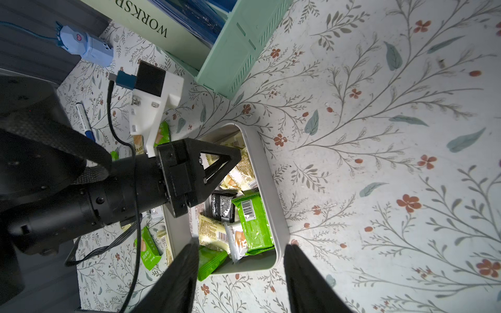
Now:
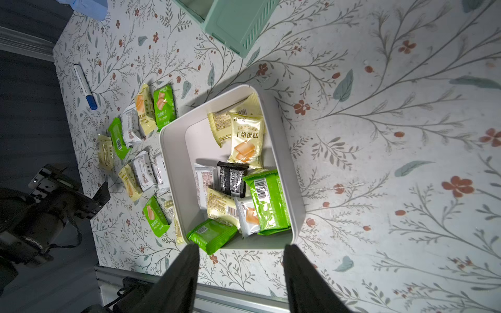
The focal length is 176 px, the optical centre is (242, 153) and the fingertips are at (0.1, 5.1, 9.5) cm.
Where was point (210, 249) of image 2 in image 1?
[201, 275]
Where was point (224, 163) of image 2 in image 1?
[215, 191]
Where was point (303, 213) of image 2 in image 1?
[288, 235]
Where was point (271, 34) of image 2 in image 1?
[253, 82]
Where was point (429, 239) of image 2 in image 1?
[394, 252]
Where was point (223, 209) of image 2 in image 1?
[214, 235]
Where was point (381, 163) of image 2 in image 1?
[348, 186]
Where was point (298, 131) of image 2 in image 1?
[278, 160]
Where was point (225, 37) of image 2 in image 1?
[214, 86]
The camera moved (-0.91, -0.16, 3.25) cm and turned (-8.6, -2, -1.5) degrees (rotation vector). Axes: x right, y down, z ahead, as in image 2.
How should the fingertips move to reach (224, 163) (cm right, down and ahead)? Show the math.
Match in image 1: (215, 191)
Lens distortion: small
Without the rotation = (215, 191) rotated by (8.6, 2, 1.5) degrees = (221, 163)
Parallax in x = 221 − 224 = -3 px, too small to triangulate
Depth by eye ≈ 27.6 cm
Right of the camera = (x − centre x) × depth ÷ focal length = (224 − 242) × 27.6 ÷ 176 = -2.8 cm
Down from the camera = (y − centre y) × depth ÷ focal length = (163 − 153) × 27.6 ÷ 176 = 1.6 cm
From the fingertips = (right, down, depth) − fingertips = (-2.8, 1.6, 27.6) − (0.1, 5.1, 9.5) = (-2.9, -3.5, 18.1) cm
Between the fingers? no
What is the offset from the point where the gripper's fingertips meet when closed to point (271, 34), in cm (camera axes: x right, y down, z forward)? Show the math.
Match in image 1: (253, 82)
Lens distortion: small, but non-square pixels can throw off triangulation
Depth by eye ≈ 23.9 cm
Right of the camera ≈ 4.0 cm
Down from the camera ≈ -15.1 cm
From the fingertips = (right, down, depth) − fingertips = (4.0, -15.1, 23.9) − (0.1, 5.1, 9.5) = (3.9, -20.2, 14.4) cm
Between the fingers? no
